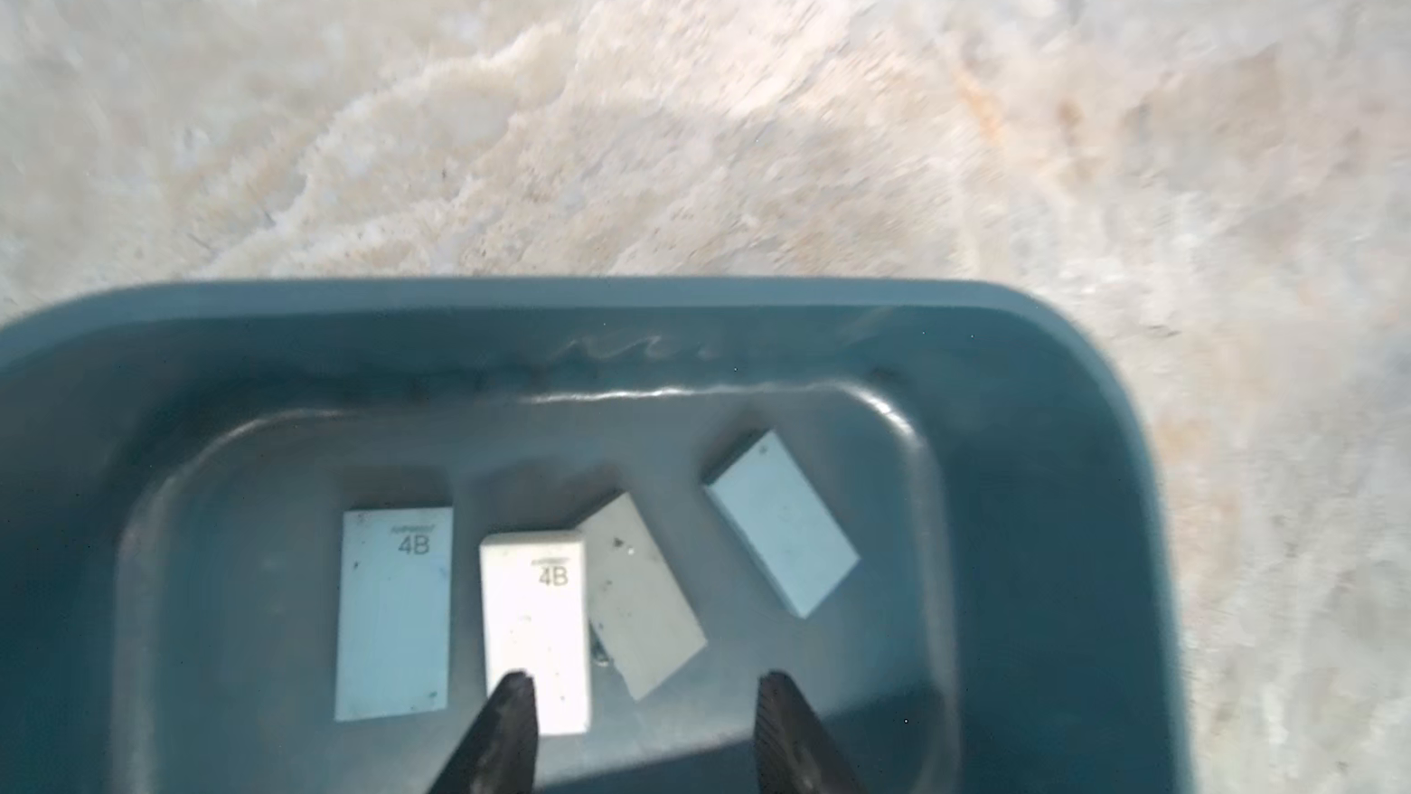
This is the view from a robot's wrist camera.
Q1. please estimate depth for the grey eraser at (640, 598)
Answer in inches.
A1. The camera is separated from the grey eraser at (640, 598) by 6.2in.

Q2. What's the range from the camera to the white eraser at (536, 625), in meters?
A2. The white eraser at (536, 625) sits 0.145m from the camera.

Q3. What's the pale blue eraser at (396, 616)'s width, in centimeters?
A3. A grasp on the pale blue eraser at (396, 616) requires a jaw opening of about 2.5cm.

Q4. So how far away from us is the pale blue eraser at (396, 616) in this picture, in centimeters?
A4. The camera sees the pale blue eraser at (396, 616) at a depth of 14.2cm.

